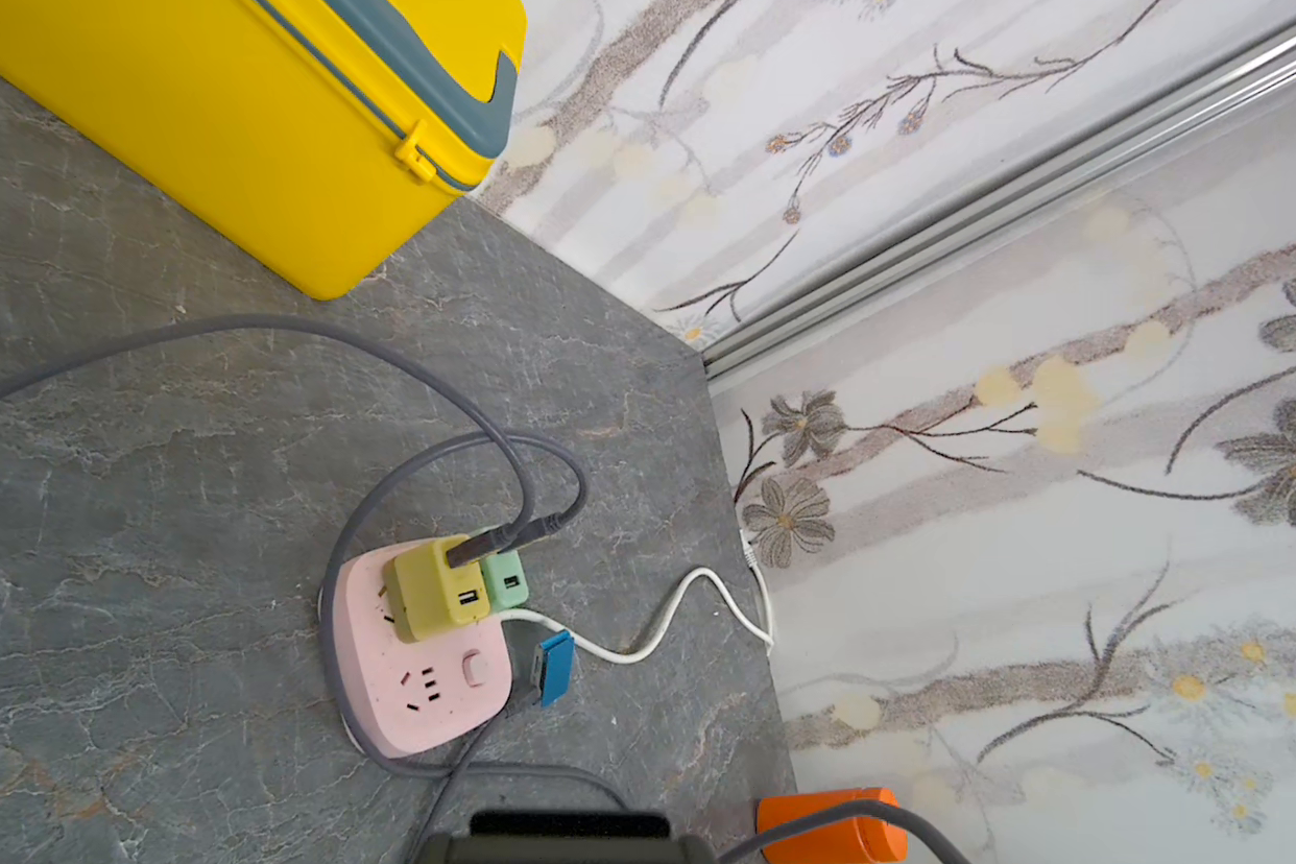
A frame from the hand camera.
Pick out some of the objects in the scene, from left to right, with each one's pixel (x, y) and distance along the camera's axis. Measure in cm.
1. pink power strip: [410, 698], 34.4 cm
2. yellow plug adapter: [428, 597], 33.1 cm
3. green usb charger: [505, 580], 36.0 cm
4. blue tag: [555, 657], 44.2 cm

